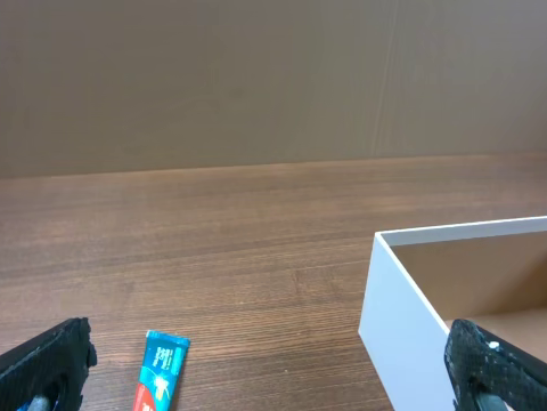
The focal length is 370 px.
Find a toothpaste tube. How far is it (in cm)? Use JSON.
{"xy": [168, 347], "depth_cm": 28.9}
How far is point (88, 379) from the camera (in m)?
0.28
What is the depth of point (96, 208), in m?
0.50
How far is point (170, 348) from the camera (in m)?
0.29
